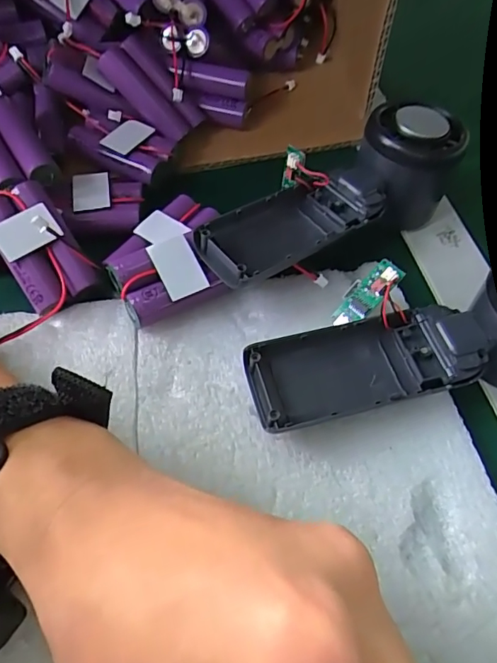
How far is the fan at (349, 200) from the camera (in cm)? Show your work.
Edges: (224, 283), (462, 122)
Real span: about 15.6 cm
Span in pixels = sqrt((462 - 224)^2 + (283 - 122)^2) = 287 px
Focal length: about 500 px
Depth = focal length * real span / span in pixels = 500 * 15.6 / 287 = 27.2 cm
